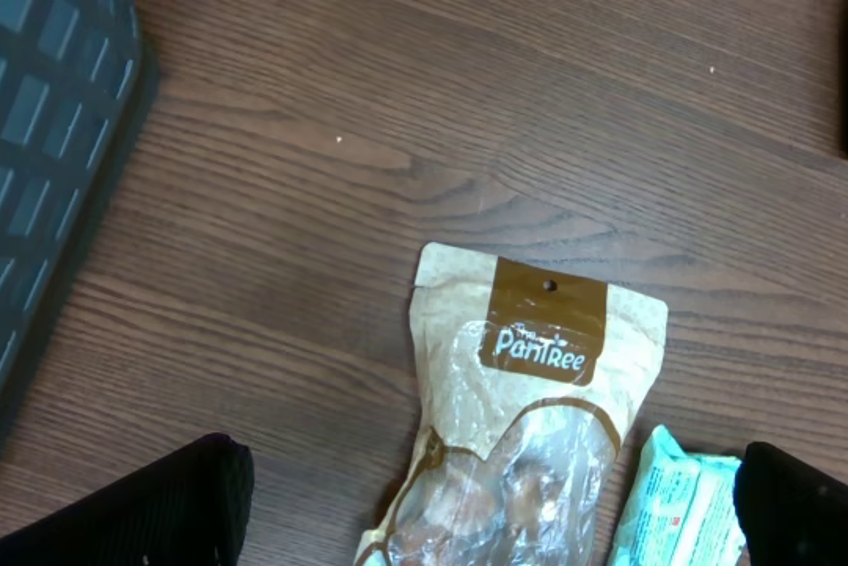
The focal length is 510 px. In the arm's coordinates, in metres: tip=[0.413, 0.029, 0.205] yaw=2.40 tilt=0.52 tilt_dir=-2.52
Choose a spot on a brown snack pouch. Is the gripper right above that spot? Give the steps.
Brown snack pouch: at (525, 411)
Going straight down, the gripper lands at: (445, 363)
Offset right in the image: about 0.044 m
Offset up in the image: about -0.027 m
Image right, in the arm's axes = (cos(yaw), sin(yaw)) = (cos(2.40), sin(2.40)) = (-0.737, 0.675)
Image up, in the arm's axes = (-sin(yaw), cos(yaw)) = (-0.675, -0.737)
Move = offset right * image right + offset up * image up = 0.044 * (-0.737, 0.675) + (-0.027) * (-0.675, -0.737) = (-0.014, 0.050) m
Goal = tip + move = (0.413, 0.029) + (-0.014, 0.050) = (0.399, 0.079) m
Distance to move = sqrt((-0.014)^2 + 0.050^2) = 0.052 m
Lined up (within 0.02 m)? 0.052 >= 0.02, so no
